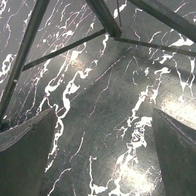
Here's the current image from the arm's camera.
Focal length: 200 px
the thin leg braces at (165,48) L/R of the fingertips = right
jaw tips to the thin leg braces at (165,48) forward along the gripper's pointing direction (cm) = 16
